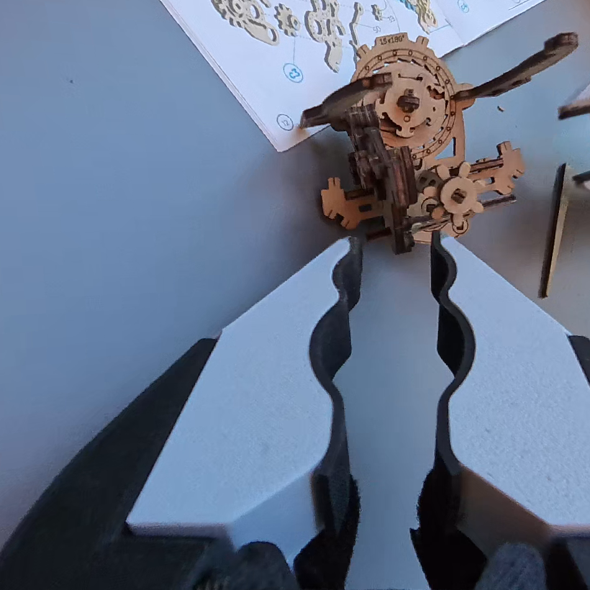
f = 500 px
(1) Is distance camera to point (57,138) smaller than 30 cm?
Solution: Yes
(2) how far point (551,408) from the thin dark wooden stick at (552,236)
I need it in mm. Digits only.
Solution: 208
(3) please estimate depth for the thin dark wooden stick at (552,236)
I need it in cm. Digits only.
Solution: 24.8
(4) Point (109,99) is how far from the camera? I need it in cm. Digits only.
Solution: 15.5
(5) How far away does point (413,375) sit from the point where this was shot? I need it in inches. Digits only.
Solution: 7.0
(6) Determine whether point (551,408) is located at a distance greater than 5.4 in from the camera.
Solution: No
